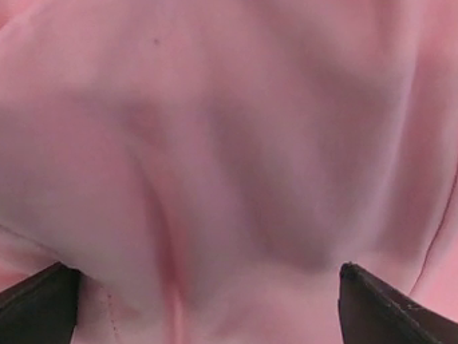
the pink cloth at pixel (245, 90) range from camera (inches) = 5.4
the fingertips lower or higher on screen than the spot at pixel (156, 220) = lower
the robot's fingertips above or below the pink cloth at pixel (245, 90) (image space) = below
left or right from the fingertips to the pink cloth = right
